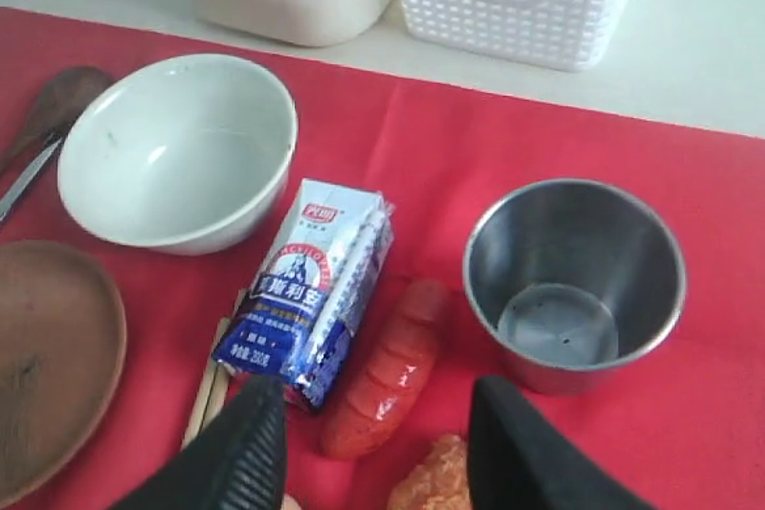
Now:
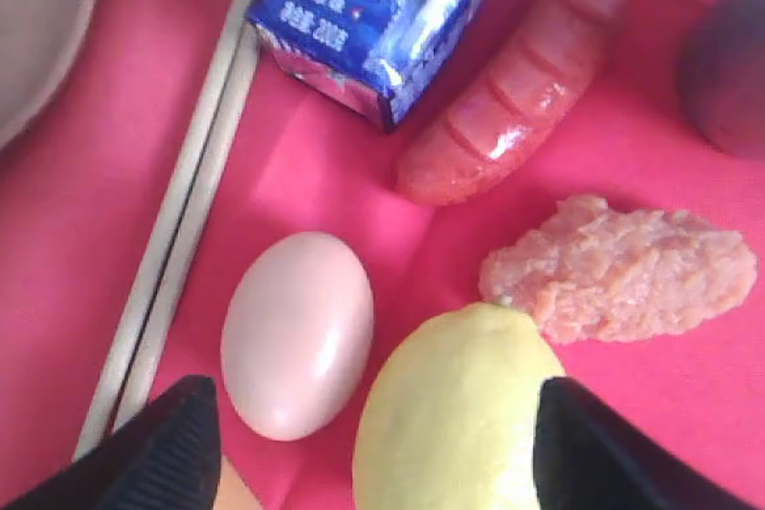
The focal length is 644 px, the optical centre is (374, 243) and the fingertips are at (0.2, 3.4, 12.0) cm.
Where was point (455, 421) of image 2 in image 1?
out of view
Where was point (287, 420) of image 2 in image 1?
out of view
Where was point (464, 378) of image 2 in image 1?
out of view
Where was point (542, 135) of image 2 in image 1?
[411, 399]
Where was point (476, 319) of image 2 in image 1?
out of view
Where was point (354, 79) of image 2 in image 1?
[277, 380]
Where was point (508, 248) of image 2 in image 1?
[404, 480]
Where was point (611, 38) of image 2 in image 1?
[437, 332]
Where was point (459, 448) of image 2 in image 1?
out of view
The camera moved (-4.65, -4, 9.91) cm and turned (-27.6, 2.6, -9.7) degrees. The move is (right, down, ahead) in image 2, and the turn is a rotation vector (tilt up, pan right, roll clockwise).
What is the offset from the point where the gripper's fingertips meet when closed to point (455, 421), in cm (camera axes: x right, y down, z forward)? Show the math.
In image 1: out of view, so can't triangulate
Depth by eye ≈ 15.2 cm
Right of the camera = (x - centre x) * depth / focal length = (455 - 374) * 15.2 / 644 = 1.9 cm
Down from the camera = (y - centre y) * depth / focal length = (421 - 243) * 15.2 / 644 = 4.2 cm
Offset = (right, down, depth) - fingertips = (1.9, 4.2, 15.2) - (0.2, 3.4, 12.0) = (1.7, 0.8, 3.2) cm
Between the fingers? no
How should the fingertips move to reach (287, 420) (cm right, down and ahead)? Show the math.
In image 1: out of view, so can't triangulate
Depth by eye ≈ 17.2 cm
Right of the camera = (x - centre x) * depth / focal length = (287 - 374) * 17.2 / 644 = -2.3 cm
Down from the camera = (y - centre y) * depth / focal length = (420 - 243) * 17.2 / 644 = 4.7 cm
Offset = (right, down, depth) - fingertips = (-2.3, 4.7, 17.2) - (0.2, 3.4, 12.0) = (-2.5, 1.3, 5.2) cm
Between the fingers? no
